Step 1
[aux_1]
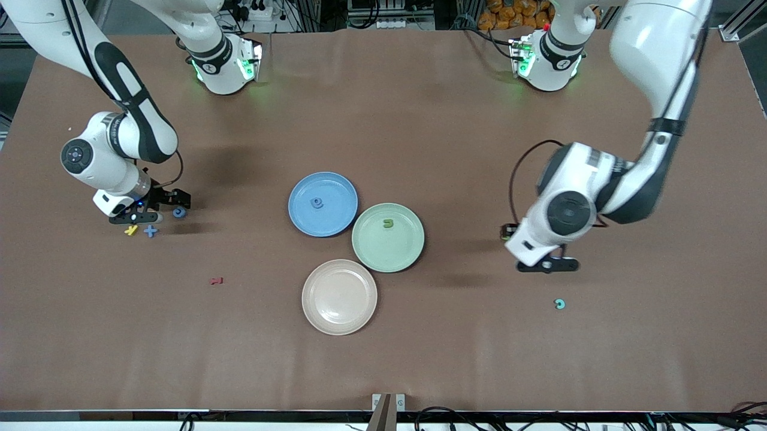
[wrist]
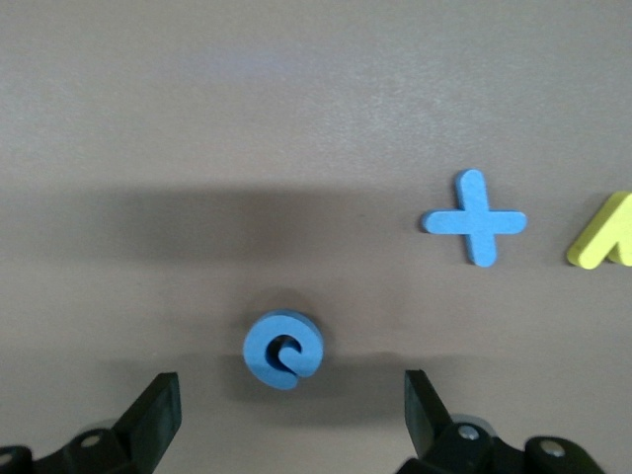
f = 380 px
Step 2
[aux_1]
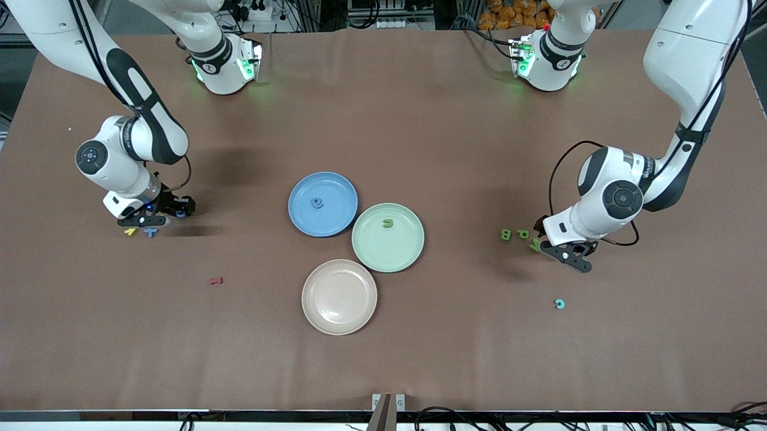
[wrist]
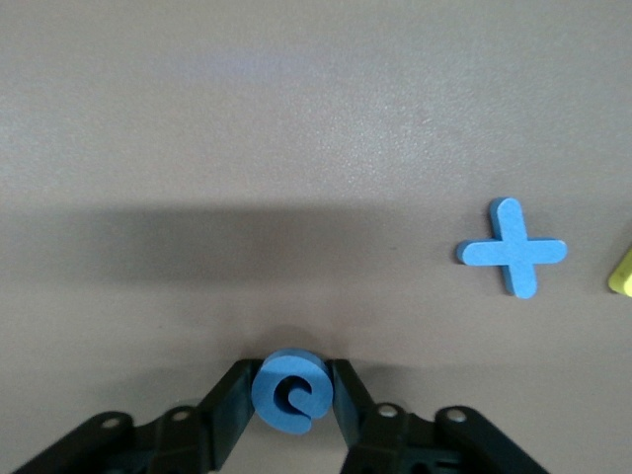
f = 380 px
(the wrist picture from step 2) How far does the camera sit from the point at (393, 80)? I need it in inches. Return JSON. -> {"value_in": 5.3}
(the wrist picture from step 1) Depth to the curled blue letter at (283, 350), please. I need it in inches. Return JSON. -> {"value_in": 5.9}
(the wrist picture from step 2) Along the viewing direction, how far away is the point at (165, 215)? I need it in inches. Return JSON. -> {"value_in": 5.6}
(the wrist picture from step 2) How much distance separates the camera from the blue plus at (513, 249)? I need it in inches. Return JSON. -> {"value_in": 5.4}
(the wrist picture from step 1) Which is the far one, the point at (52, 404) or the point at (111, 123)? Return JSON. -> {"value": "point at (52, 404)"}
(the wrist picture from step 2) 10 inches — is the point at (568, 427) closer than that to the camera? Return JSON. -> {"value": true}
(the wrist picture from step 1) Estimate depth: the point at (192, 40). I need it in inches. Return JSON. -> {"value_in": 5.5}
